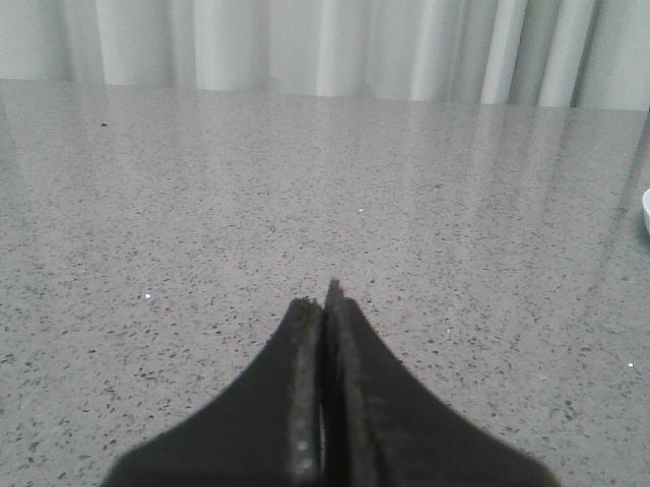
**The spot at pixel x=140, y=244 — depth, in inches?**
about 12.0 inches

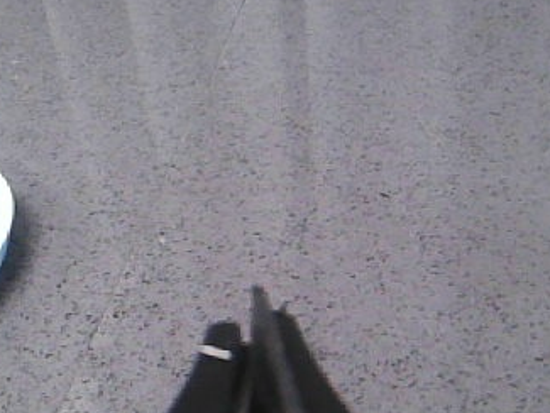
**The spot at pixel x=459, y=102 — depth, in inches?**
about 20.2 inches

